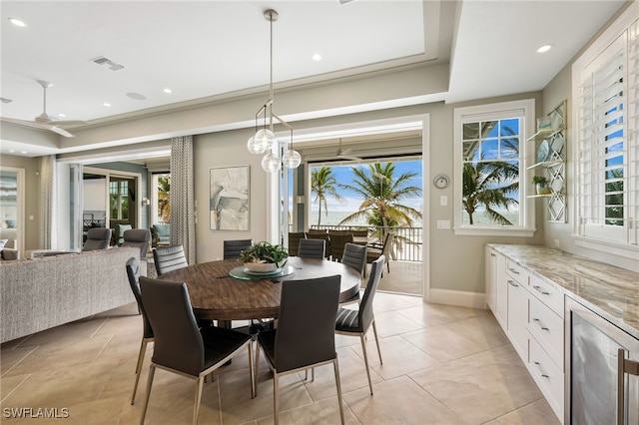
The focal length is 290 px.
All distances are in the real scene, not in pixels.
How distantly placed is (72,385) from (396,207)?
23.8 ft

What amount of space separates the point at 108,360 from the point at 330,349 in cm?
205

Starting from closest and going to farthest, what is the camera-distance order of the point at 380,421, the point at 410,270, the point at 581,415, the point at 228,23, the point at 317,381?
1. the point at 581,415
2. the point at 380,421
3. the point at 317,381
4. the point at 228,23
5. the point at 410,270

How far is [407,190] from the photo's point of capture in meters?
8.00

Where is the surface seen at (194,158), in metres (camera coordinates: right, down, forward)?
(-2.43, -1.05, 5.71)

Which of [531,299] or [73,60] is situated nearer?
[531,299]

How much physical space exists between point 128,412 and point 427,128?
419 centimetres

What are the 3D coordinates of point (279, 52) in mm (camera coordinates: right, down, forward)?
(-454, -1799, 3307)

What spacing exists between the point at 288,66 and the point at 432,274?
10.8 ft

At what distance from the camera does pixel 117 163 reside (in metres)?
9.41

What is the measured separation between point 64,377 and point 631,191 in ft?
13.7

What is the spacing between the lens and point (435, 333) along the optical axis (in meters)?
3.03

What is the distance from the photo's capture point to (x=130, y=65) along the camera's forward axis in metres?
3.65

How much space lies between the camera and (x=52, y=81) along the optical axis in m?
4.10

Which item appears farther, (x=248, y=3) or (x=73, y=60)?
(x=73, y=60)

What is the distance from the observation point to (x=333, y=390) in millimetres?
2109

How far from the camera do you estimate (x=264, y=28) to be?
9.45 feet

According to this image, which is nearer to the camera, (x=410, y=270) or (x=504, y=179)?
(x=504, y=179)

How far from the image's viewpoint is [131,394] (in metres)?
2.05

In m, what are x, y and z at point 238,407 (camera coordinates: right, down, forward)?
(-0.53, 1.27, 1.92)

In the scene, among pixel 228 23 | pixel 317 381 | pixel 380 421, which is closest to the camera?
pixel 380 421

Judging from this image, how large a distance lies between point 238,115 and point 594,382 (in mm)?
4847

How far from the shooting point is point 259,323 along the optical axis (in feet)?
9.26
